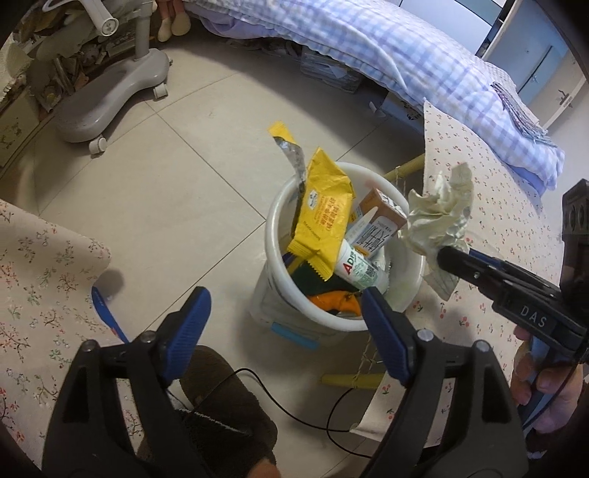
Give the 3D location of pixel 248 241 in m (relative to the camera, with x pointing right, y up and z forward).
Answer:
(-0.087, -0.022, 0.523)

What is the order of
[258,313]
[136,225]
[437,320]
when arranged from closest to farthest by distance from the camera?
[437,320]
[258,313]
[136,225]

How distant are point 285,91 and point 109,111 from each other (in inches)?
25.98

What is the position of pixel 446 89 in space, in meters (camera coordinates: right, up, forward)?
(0.403, 0.355, 0.374)

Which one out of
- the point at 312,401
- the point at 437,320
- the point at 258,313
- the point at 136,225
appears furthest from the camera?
the point at 136,225

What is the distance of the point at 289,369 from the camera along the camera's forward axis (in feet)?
1.415

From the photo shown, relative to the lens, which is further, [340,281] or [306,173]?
[340,281]

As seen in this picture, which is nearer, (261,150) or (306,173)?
(306,173)

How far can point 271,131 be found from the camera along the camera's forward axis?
21.1 centimetres

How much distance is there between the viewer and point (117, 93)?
527 mm

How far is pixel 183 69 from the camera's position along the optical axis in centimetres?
75.7

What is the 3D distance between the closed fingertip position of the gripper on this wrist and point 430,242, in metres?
0.117

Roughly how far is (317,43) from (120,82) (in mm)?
728

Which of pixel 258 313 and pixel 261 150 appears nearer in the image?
pixel 258 313

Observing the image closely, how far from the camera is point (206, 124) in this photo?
636 mm

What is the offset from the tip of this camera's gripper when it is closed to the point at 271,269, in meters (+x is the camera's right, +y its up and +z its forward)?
(-0.012, 0.001, 0.066)

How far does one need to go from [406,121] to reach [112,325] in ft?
4.000

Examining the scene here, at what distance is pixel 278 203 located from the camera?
21.6cm

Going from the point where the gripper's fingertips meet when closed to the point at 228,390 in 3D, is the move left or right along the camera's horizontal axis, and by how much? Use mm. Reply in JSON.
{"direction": "left", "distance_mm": 105}

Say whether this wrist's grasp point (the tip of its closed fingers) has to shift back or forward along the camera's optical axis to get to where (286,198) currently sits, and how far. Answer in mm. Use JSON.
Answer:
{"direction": "forward", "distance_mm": 93}

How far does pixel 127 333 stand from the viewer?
394 millimetres

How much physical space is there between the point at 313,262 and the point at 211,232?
0.373 meters

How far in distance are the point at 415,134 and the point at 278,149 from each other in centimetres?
62.8

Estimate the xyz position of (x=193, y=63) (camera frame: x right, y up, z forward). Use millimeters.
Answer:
(-430, 786, 780)

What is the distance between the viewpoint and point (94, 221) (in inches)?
18.52

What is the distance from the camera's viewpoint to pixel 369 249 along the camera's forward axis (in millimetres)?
260

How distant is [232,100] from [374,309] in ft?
2.678
